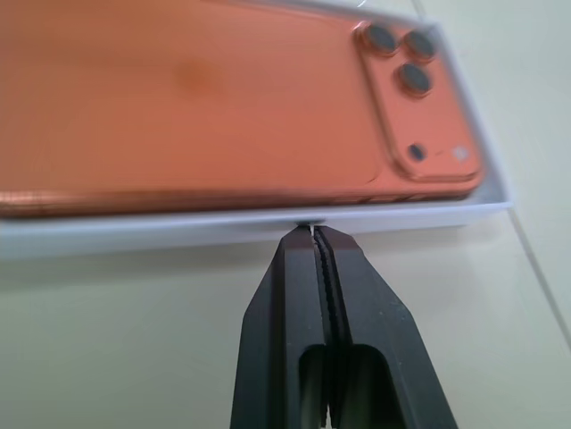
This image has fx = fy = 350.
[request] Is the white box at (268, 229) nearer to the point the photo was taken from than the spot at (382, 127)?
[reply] yes
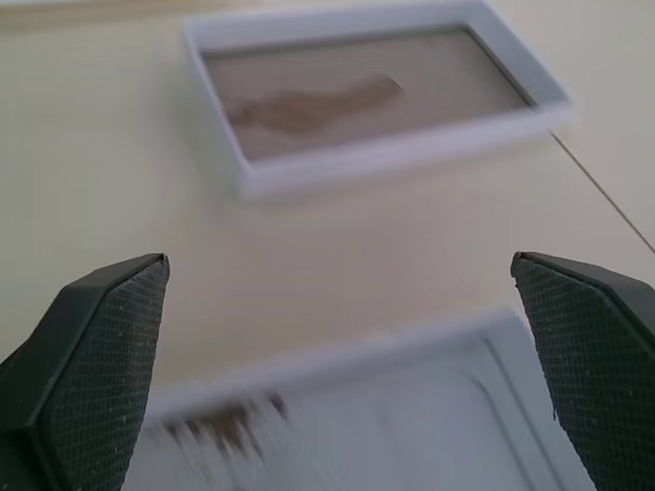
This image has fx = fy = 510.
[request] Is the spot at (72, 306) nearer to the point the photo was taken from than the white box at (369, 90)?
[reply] yes
